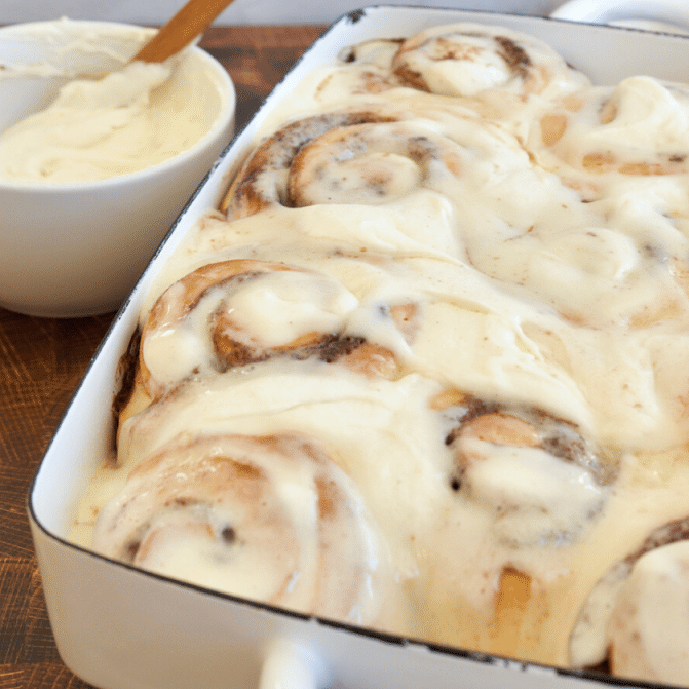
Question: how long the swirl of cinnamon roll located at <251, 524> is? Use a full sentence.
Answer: A ruler laid along the swirl of cinnamon roll located at <251, 524> would read about 77 mm.

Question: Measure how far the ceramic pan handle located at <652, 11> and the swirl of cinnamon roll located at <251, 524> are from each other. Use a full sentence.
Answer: The 3D distance between the ceramic pan handle located at <652, 11> and the swirl of cinnamon roll located at <251, 524> comes to 386 mm.

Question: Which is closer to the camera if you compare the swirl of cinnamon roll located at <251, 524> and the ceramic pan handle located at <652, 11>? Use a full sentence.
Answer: Checking the swirl of cinnamon roll located at <251, 524> against the ceramic pan handle located at <652, 11>, the one with less depth is the swirl of cinnamon roll.

